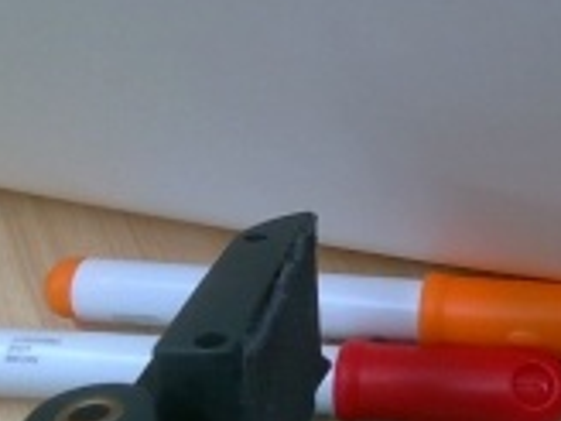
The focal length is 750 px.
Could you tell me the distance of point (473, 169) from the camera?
139 millimetres

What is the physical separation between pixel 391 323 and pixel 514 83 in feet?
0.198

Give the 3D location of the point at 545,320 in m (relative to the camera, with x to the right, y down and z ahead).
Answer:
(0.055, 0.023, 0.148)

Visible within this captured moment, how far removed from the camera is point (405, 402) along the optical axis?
0.479 feet

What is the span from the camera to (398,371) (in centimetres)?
14.7

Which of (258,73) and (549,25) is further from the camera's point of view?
(258,73)

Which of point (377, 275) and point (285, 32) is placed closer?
point (285, 32)

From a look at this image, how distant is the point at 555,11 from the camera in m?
0.108

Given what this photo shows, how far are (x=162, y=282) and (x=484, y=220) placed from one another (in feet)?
0.242

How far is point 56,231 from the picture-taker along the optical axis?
209 millimetres

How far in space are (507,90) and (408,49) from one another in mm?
18

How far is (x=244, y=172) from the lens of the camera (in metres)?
0.165

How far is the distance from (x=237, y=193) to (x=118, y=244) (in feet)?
0.152

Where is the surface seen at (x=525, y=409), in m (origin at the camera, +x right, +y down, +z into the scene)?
(0.047, 0.039, 0.138)

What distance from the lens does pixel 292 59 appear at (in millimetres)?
136

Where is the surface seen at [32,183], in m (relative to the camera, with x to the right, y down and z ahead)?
(-0.059, -0.007, 0.199)

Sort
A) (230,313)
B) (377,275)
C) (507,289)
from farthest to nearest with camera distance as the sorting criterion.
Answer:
(377,275) → (507,289) → (230,313)

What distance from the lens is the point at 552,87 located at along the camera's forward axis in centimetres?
11.8

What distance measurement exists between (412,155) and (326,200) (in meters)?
0.026

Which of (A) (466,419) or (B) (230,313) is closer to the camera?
(B) (230,313)

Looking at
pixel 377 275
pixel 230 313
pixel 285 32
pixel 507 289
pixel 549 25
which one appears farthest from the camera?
pixel 377 275

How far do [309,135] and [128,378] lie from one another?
0.208 feet

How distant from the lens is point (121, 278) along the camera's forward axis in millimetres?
181
